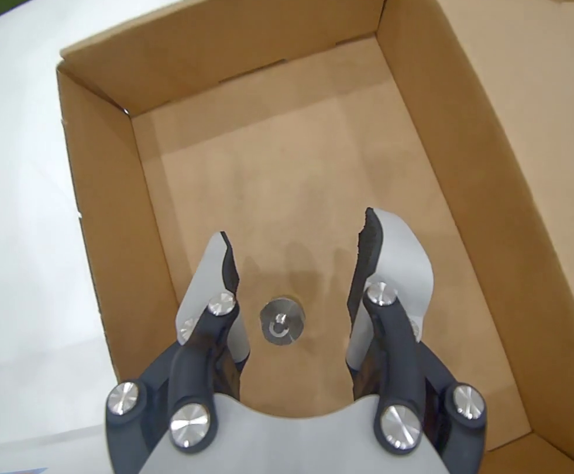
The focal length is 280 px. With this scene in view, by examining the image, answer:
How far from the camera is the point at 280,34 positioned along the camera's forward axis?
0.617 ft

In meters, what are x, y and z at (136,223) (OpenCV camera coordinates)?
(-0.098, -0.008, 0.187)

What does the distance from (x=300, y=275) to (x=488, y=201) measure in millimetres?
124

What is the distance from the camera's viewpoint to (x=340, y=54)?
21.0 cm

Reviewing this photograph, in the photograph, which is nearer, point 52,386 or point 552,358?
point 552,358

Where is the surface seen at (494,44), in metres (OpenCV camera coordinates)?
(0.118, -0.111, 0.143)

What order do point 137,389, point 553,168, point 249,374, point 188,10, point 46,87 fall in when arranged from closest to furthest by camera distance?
point 137,389
point 553,168
point 188,10
point 249,374
point 46,87

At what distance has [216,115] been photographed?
216mm

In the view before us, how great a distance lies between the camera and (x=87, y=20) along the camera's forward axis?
0.808 feet

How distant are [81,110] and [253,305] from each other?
0.161 metres

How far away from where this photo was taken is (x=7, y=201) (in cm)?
23.3

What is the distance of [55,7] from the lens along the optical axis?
253mm

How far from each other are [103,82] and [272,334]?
191mm

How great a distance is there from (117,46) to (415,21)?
179 millimetres

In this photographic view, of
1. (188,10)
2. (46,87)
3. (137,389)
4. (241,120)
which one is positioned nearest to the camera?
(137,389)

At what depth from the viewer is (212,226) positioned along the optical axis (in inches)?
8.10

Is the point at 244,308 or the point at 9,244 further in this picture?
the point at 9,244

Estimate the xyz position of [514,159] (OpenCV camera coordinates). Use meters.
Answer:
(0.110, -0.038, 0.124)

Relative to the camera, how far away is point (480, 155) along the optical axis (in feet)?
0.473

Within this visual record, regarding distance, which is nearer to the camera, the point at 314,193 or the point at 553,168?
the point at 553,168

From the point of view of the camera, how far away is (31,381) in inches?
8.35

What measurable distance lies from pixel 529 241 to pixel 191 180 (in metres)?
0.214

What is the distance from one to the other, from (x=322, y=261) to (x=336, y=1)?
0.173 meters
